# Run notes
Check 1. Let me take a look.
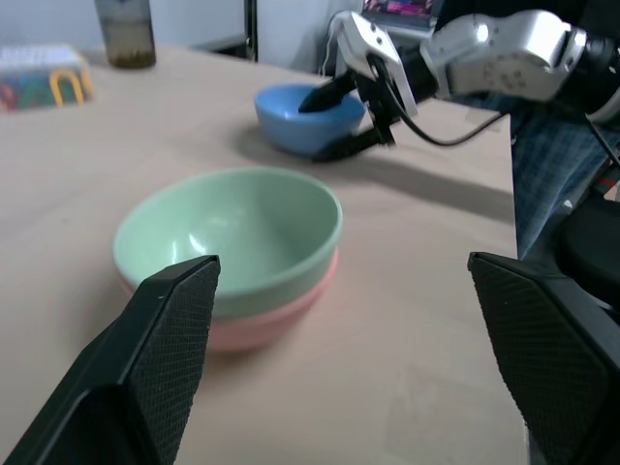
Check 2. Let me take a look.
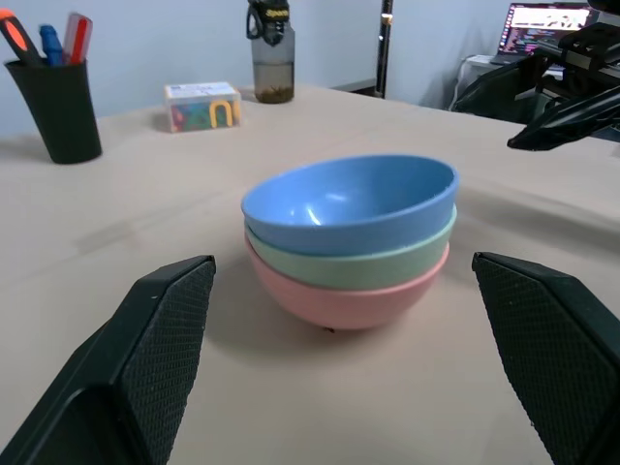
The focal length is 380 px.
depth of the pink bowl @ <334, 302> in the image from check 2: 7.9 inches.
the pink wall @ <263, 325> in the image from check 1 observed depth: 7.6 inches.
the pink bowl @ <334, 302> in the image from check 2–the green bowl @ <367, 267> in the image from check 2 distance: 1.1 inches.
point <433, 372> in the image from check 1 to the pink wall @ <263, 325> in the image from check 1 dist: 4.3 inches.
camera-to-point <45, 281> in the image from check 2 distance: 11.5 inches.
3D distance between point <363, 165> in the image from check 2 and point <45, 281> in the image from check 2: 10.2 inches.
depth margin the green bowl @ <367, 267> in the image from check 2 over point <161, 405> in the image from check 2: 4.8 inches.
